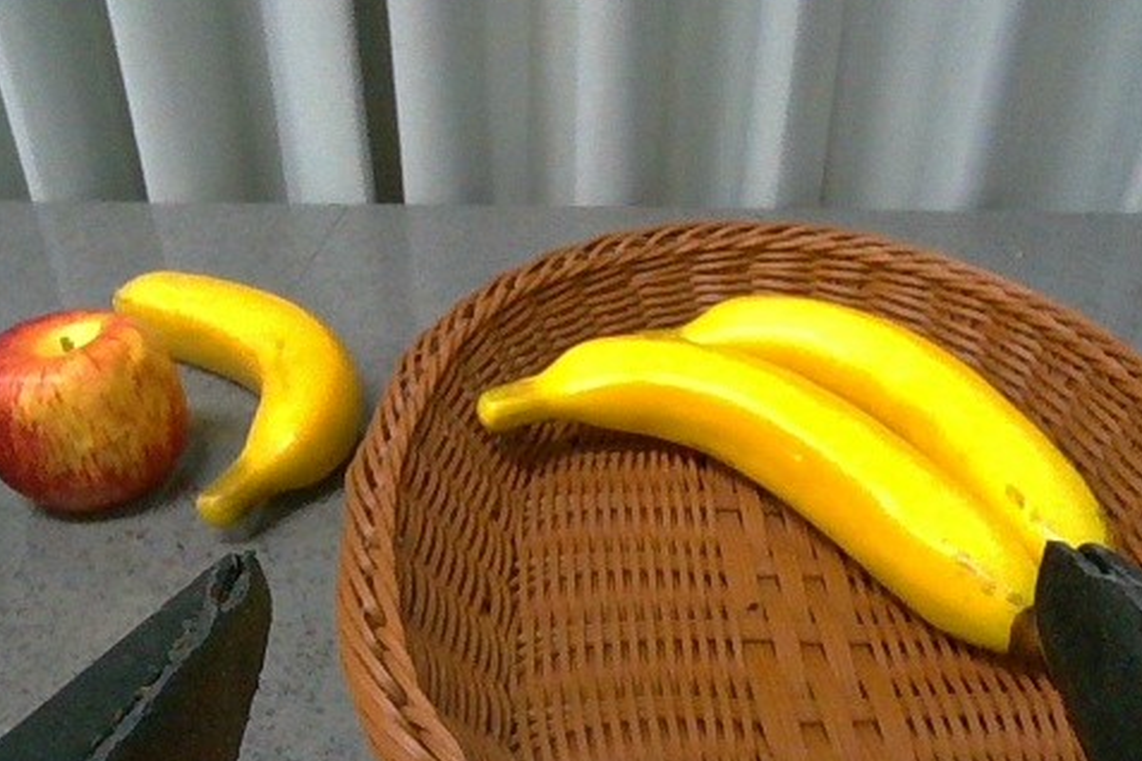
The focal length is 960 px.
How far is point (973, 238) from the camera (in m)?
0.601
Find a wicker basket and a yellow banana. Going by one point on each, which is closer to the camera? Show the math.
Wicker basket: pixel (645, 704), depth ≈ 27.1 cm
Yellow banana: pixel (894, 372), depth ≈ 35.1 cm
Comparison: 27.1 < 35.1
Closer to the camera: wicker basket
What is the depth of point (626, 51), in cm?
59.6
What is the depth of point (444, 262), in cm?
55.6
